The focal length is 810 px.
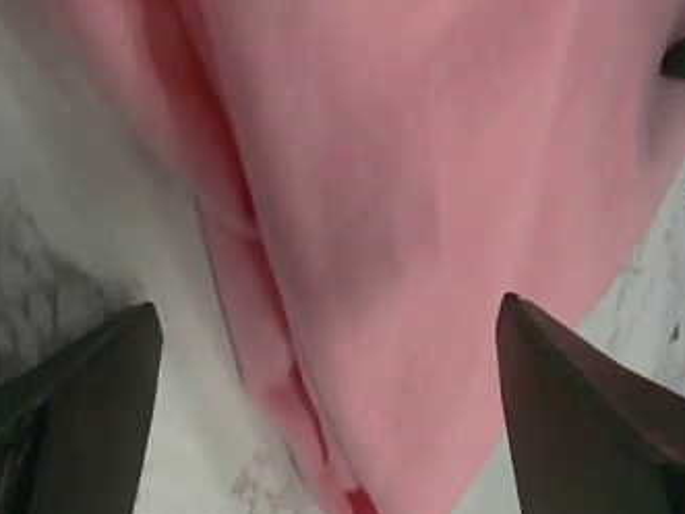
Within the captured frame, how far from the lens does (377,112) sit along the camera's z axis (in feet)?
0.468

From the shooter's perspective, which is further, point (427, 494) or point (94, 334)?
point (427, 494)

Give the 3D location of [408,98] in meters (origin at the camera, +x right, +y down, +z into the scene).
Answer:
(0.012, -0.029, 0.149)

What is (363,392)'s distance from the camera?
17.2cm

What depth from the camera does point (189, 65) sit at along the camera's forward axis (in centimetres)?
12.0

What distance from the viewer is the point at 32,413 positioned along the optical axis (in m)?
0.092

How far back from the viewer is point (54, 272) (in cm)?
13.5

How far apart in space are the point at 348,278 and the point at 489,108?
0.048 m

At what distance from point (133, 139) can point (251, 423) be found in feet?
0.258

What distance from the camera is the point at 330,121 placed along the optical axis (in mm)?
134

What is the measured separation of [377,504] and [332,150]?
0.303 ft

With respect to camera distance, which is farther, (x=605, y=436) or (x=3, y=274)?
(x=3, y=274)

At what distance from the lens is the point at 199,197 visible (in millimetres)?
144

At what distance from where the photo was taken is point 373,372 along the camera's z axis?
17.1 centimetres

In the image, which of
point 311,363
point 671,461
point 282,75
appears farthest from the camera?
point 311,363

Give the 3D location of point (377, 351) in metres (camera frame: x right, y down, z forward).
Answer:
(0.007, 0.019, 0.170)

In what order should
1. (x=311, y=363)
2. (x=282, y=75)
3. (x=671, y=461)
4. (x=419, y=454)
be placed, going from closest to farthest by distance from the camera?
(x=671, y=461)
(x=282, y=75)
(x=311, y=363)
(x=419, y=454)

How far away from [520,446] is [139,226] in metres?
0.075

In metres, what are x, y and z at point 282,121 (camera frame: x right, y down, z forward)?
(-0.009, -0.021, 0.126)

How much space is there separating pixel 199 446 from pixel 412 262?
0.061 meters

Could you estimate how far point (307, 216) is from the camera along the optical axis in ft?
0.457

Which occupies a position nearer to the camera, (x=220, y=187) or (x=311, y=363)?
(x=220, y=187)

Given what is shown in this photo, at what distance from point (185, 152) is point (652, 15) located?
0.586 feet
